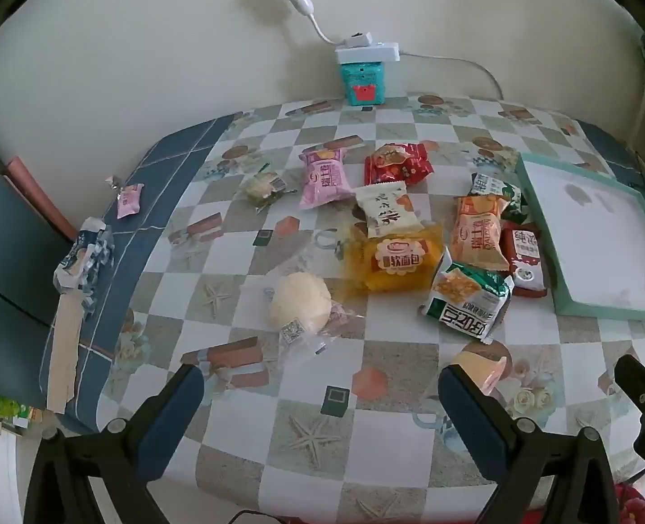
1. The spot at x=236, y=291 — depth?
[1] 28.6 cm
[2] 96.1 cm
[3] 64.2 cm
[4] 42.8 cm
1
2. The spot at x=539, y=149 — depth?
[1] 70.4 cm
[2] 7.4 cm
[3] 33.2 cm
[4] 15.7 cm
3
3. The spot at x=262, y=389 — depth?
[1] 22.0 cm
[2] 41.2 cm
1
4. The spot at x=338, y=422 — depth?
[1] 6.8 cm
[2] 19.2 cm
[3] 11.4 cm
[4] 32.4 cm
2
5. The spot at x=148, y=208 — depth?
[1] 43.3 cm
[2] 19.7 cm
1
6. The spot at x=151, y=308 — depth?
[1] 29.9 cm
[2] 52.4 cm
1
7. Quick sanity check: the spot at x=249, y=343 more than 10 cm out from the camera?
[1] Yes
[2] No
1
